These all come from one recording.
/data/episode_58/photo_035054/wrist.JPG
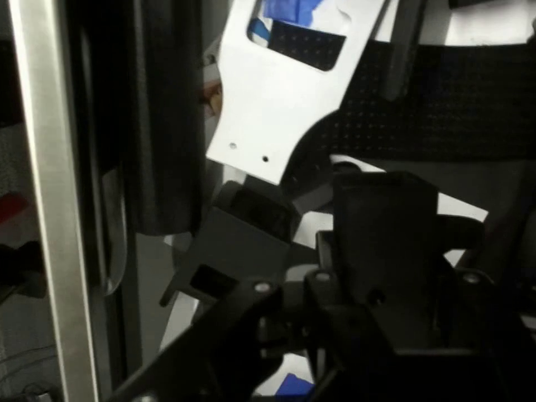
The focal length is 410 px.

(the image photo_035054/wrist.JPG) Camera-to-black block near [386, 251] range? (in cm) Approx. 13.5 cm.
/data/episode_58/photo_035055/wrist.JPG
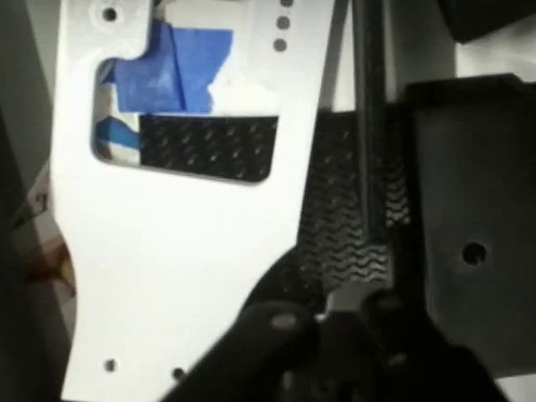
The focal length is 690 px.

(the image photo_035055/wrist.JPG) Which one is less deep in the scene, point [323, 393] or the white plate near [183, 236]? Point [323, 393].
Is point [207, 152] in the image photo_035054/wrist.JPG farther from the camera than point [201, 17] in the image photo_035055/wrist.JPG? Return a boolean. True
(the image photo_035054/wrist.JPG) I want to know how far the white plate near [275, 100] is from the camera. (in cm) Approx. 21.5 cm.
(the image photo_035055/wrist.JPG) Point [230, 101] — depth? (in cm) Approx. 19.7 cm.
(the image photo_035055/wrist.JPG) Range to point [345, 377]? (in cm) Approx. 11.7 cm.
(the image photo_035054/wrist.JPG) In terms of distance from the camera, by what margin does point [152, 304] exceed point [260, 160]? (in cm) Approx. 7.0 cm.
